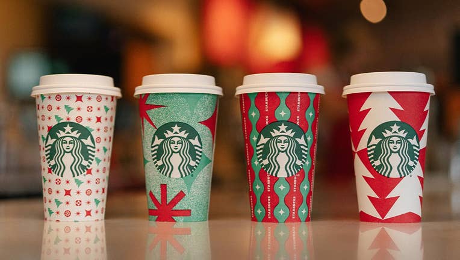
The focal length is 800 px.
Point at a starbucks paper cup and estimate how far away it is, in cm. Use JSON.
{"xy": [389, 142], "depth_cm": 80.2}
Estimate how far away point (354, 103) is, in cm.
82.8
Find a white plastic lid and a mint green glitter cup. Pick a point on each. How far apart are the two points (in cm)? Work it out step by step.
White plastic lid: pixel (388, 82), depth ≈ 80.7 cm
Mint green glitter cup: pixel (177, 144), depth ≈ 82.2 cm
Difference in the image plane ≈ 22.3 cm
Depth difference = 82.2 - 80.7 = 1.5 cm
Total distance = sqrt(difference in the image plane^2 + depth difference^2) = sqrt(22.3^2 + 1.5^2) = 22.4 cm
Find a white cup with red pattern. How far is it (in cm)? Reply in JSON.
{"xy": [75, 144], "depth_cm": 83.2}
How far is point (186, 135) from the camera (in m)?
0.822
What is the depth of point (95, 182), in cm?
84.3
